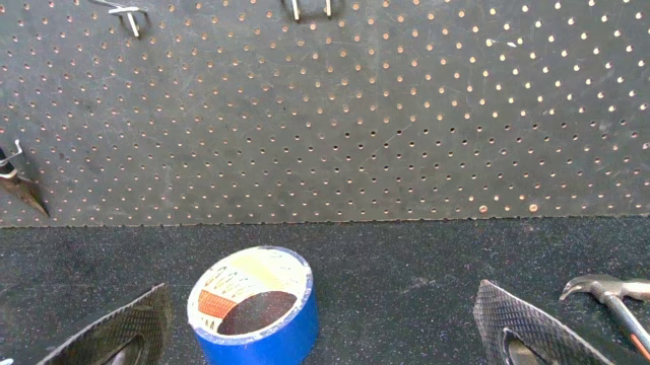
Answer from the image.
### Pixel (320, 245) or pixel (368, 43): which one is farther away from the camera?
pixel (320, 245)

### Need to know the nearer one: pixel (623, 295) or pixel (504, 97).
pixel (623, 295)

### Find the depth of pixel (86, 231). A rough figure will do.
approx. 0.41 meters

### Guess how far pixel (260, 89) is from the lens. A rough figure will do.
approx. 0.32 meters

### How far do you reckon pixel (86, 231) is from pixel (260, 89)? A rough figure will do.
approx. 0.29 meters

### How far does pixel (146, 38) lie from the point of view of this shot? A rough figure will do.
approx. 0.31 meters

